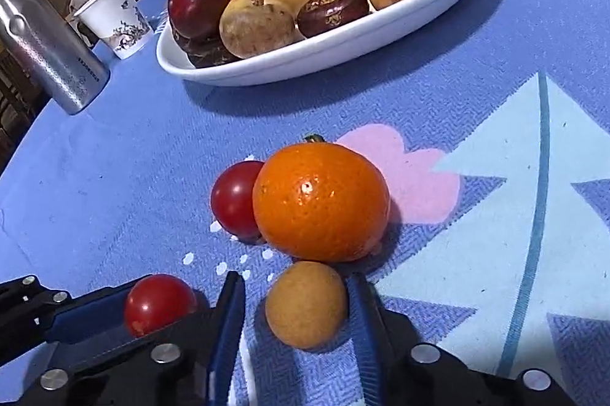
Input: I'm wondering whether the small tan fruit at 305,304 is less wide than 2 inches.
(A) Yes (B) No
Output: (A)
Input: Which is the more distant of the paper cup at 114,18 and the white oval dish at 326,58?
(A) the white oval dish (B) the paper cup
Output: (B)
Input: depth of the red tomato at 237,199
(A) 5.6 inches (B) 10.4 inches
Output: (A)
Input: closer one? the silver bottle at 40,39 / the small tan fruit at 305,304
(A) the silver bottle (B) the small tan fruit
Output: (B)
